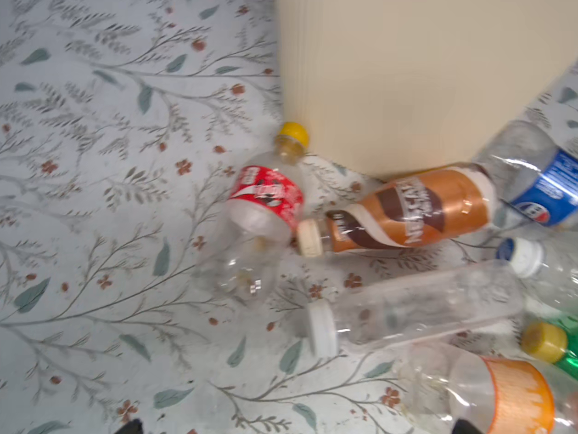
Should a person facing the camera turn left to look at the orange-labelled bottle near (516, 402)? yes
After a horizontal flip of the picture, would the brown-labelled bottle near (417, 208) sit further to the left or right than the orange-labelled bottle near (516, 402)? right
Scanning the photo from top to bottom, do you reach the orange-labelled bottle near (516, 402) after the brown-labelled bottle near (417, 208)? yes
